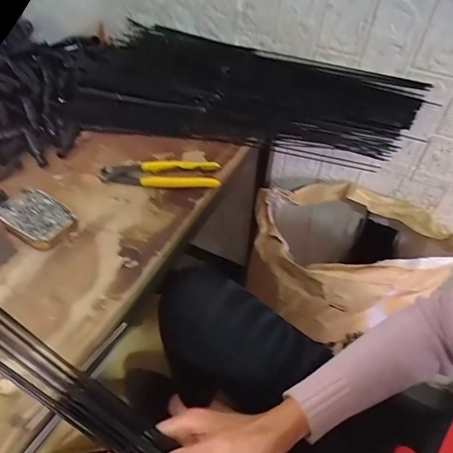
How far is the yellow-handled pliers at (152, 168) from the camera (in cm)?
53.3
